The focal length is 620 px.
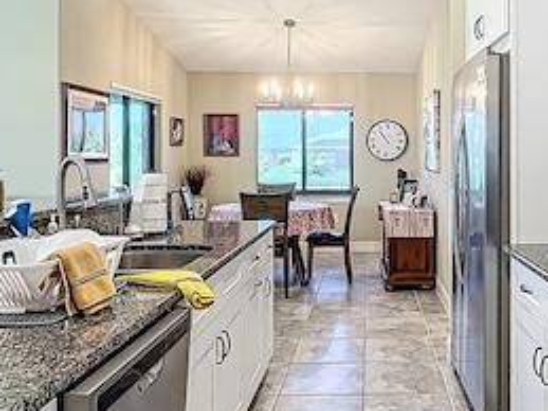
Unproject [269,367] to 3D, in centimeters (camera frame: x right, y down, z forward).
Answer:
(1, 97, 391)

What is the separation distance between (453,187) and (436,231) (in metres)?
2.29

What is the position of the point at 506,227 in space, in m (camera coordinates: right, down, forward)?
(1.02, 0.10, 2.58)

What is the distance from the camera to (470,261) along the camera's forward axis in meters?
2.94

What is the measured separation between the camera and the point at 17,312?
1.72 metres

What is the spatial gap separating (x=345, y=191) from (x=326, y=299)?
116 inches

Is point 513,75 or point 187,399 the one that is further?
point 513,75

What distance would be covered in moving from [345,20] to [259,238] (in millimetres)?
3771

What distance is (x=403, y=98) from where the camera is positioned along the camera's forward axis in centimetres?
814

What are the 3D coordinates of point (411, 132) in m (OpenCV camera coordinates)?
(1.88, -1.00, 8.16)

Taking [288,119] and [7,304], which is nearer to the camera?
[7,304]

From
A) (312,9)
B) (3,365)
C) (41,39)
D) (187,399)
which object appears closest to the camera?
(3,365)

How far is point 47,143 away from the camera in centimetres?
462

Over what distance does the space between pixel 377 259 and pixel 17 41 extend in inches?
186

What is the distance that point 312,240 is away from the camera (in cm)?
641

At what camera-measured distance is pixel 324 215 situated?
21.1ft

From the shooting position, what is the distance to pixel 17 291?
66.3 inches

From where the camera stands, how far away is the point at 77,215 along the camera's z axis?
9.51ft

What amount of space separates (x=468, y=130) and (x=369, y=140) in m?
5.36

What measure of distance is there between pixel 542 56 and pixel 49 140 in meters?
3.42

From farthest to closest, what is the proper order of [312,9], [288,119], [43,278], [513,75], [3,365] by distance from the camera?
[288,119] > [312,9] > [513,75] > [43,278] > [3,365]

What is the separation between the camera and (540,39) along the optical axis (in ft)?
7.97

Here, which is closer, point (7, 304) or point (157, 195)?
point (7, 304)
